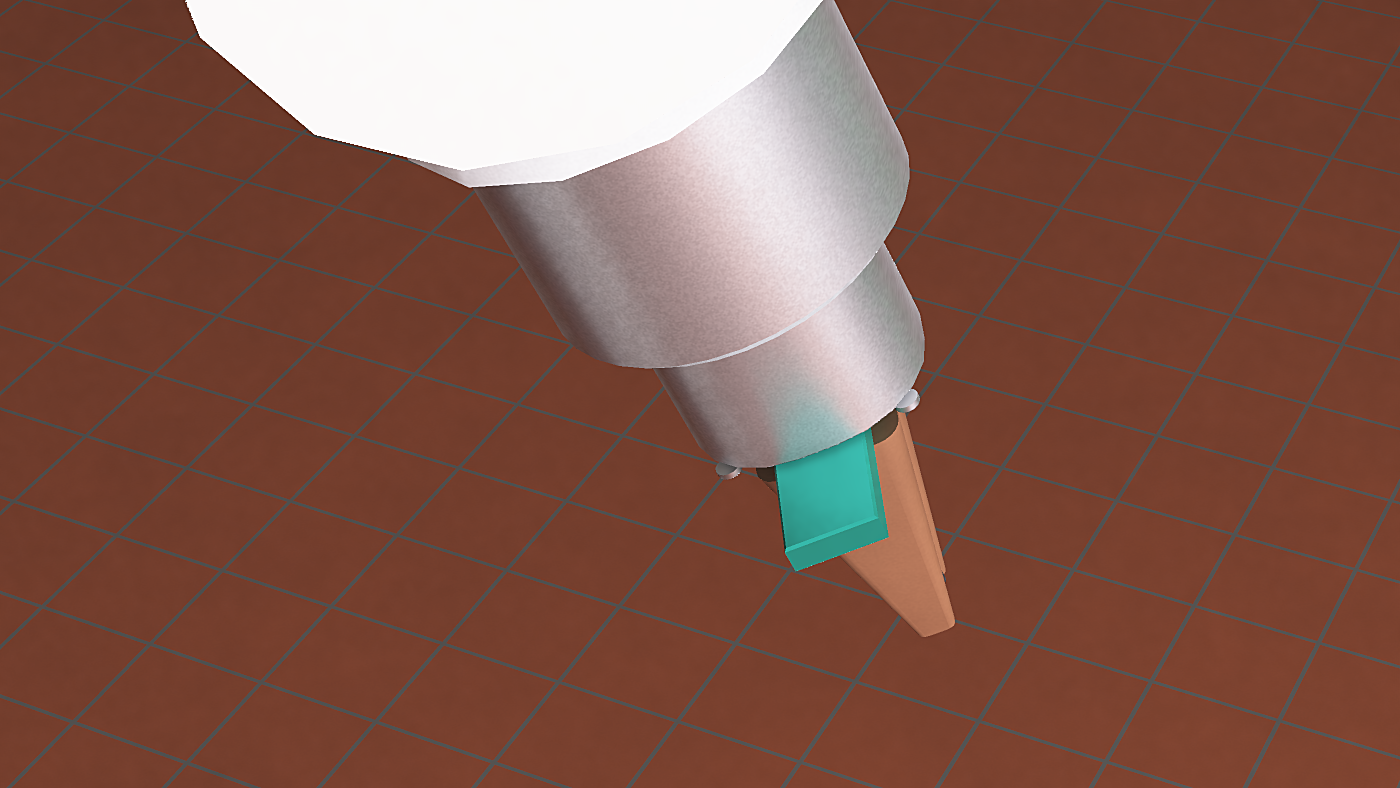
Q1. the depth at the point at (1263, 109)?
A1. 1.49 m

Q2. Compute the depth of the point at (406, 470) in camera coordinates.
A2. 1.25 m

Q3. whats closer to the camera the point at (959, 581) or the point at (754, 346)
A3. the point at (754, 346)

Q4. Let me know the depth of the point at (254, 214).
A4. 1.41 m

Q5. What's the z-distance of the point at (558, 412) from the camera?
A5. 1.29 m

Q6. Quick sanity check: the point at (7, 164) more than 3 m out from the camera? (Y/N)
A6. N

